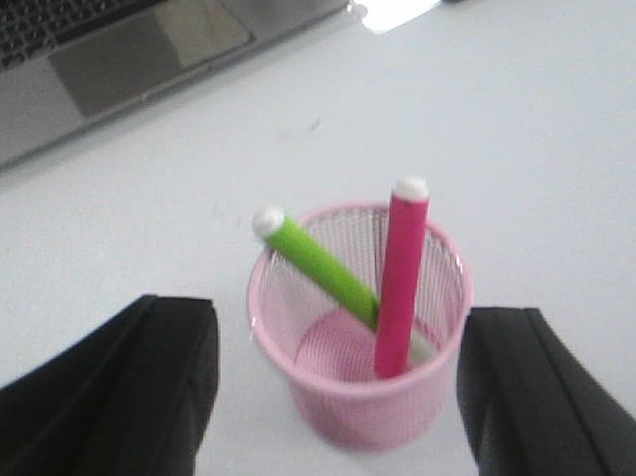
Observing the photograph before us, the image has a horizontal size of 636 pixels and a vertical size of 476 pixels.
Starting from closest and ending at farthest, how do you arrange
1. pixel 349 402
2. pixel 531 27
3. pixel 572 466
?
pixel 572 466, pixel 349 402, pixel 531 27

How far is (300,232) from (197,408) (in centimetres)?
15.9

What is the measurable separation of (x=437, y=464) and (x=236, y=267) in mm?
154

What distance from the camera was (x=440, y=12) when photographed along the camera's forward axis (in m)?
0.483

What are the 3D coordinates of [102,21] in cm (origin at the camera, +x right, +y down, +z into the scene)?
(-16.9, -17.0, 50.8)

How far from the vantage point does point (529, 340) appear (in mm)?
101

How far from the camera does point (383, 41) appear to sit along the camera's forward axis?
18.61 inches

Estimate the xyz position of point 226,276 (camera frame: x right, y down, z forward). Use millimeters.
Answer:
(-53, 22, 380)

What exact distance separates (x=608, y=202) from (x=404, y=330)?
185mm

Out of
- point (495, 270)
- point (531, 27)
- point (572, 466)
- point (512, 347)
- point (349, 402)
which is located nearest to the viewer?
point (572, 466)

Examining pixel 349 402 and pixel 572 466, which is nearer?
pixel 572 466

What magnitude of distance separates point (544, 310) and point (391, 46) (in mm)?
227

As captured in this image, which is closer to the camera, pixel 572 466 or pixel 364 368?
pixel 572 466

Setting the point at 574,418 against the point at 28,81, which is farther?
the point at 28,81

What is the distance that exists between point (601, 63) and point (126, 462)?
0.443m

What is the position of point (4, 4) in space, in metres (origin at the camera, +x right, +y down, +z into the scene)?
(-0.257, -0.192, 0.535)

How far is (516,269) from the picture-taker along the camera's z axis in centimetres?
36.1

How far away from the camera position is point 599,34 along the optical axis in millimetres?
451

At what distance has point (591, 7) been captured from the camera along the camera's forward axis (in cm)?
46.8

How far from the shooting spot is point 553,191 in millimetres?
385

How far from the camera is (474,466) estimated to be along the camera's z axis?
31.0 cm

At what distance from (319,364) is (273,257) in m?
0.091

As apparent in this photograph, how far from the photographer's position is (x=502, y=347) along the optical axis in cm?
10.0
